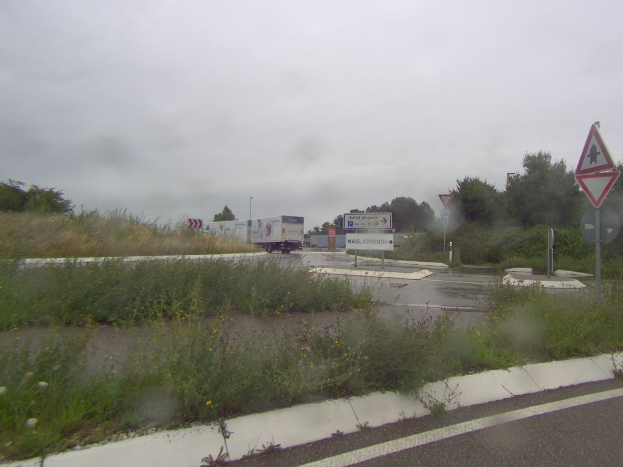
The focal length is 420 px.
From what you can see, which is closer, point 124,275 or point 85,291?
point 85,291

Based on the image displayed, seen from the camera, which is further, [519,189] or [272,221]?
[272,221]

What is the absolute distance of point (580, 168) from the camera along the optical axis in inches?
262

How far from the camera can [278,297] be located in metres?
6.97

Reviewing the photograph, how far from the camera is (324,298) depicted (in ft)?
24.2

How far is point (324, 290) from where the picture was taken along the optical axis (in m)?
7.30

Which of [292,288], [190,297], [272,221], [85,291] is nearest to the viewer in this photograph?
[85,291]

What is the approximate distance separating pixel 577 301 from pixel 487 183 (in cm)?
3937

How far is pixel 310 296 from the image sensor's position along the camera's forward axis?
7214 mm

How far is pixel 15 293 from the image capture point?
5946mm

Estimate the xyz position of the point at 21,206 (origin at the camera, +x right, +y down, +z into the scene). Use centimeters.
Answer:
(-2264, -206, 3301)

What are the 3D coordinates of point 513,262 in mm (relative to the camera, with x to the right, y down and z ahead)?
(9733, 1333, 20107)

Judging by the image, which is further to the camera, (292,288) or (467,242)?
(467,242)

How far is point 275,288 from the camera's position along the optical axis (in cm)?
699

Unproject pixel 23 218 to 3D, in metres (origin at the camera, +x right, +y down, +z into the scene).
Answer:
(-14.99, -0.72, 22.03)

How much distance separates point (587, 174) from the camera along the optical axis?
21.3 ft

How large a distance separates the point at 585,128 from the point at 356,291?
4578mm

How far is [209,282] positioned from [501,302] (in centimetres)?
465

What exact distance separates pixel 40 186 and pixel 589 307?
39.5 m

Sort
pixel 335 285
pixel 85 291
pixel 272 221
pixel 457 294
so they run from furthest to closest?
pixel 272 221
pixel 457 294
pixel 335 285
pixel 85 291

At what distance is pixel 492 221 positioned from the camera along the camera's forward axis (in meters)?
35.0

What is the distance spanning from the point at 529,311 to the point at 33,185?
39.3 m

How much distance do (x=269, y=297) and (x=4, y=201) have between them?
108 feet
